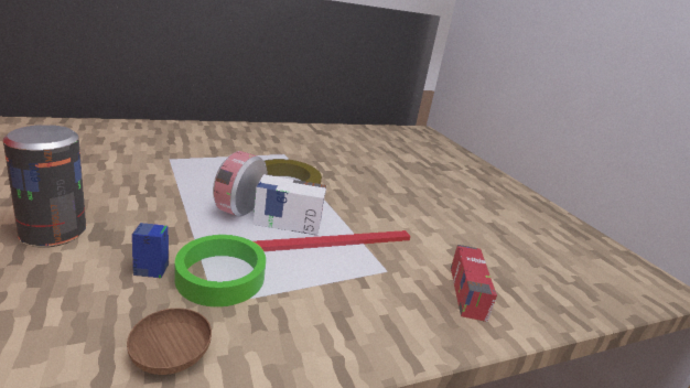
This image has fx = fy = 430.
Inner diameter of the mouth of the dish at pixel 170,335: 6.5 cm
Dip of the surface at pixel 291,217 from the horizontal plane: 90 degrees
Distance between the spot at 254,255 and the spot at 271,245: 4.4 cm
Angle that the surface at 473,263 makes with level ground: 0 degrees
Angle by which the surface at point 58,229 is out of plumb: 0 degrees
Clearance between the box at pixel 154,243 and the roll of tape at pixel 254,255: 1.2 cm
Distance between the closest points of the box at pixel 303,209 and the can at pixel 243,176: 0.6 cm
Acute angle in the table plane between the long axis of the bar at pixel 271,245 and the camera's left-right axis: 21 degrees
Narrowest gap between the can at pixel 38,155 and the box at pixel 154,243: 8.7 cm
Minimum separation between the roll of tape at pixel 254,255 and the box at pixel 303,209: 6.7 cm
